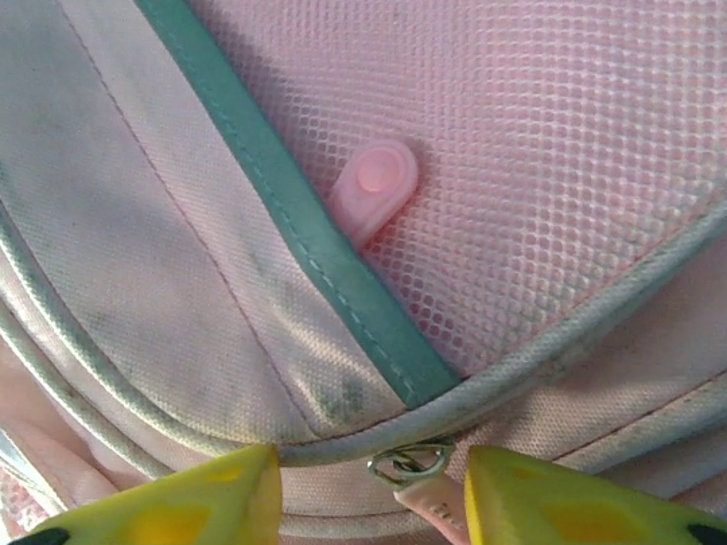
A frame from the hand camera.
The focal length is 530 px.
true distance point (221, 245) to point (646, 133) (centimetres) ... 7.7
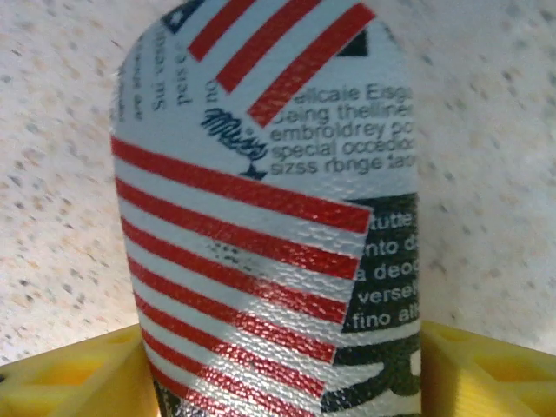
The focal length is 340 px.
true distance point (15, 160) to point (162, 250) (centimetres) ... 6.3
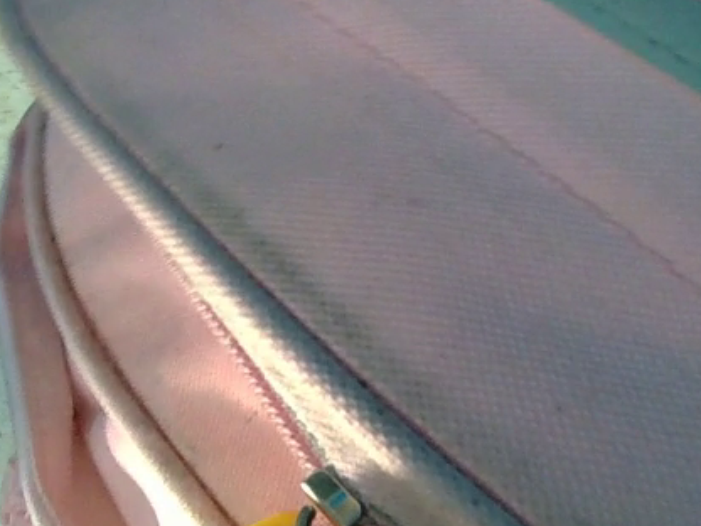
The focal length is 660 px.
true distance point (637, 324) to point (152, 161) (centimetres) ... 6.5
